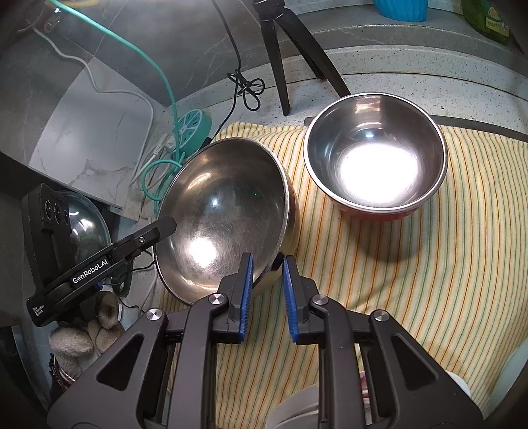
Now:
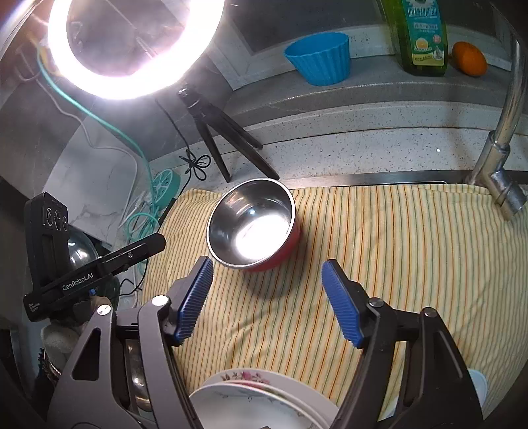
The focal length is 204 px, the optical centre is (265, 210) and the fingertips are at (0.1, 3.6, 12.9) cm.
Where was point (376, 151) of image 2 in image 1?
[459, 99]
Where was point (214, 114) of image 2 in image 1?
[291, 16]
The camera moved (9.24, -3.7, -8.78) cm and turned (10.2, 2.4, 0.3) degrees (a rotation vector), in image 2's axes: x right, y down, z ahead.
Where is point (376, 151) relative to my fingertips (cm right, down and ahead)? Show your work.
Same point in image 1: (459, 99)
Lens distortion: too large to triangulate
Estimated depth ≈ 27.7 cm
Right of the camera ≈ 17.4 cm
Down from the camera ≈ -9.1 cm
Offset = (right, down, depth) − fingertips = (17.4, -9.1, 27.7) − (0.1, 3.6, 12.9) = (17.3, -12.7, 14.8) cm
Would closing now pinch that exact spot? no
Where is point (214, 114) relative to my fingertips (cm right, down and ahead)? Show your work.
Same point in image 1: (291, 16)
Lens distortion: too large to triangulate
Estimated depth ≈ 25.9 cm
Right of the camera ≈ -7.3 cm
Down from the camera ≈ -13.5 cm
Offset = (right, down, depth) − fingertips = (-7.3, -13.5, 25.9) − (0.1, 3.6, 12.9) = (-7.4, -17.1, 13.0) cm
Would closing now pinch that exact spot? no
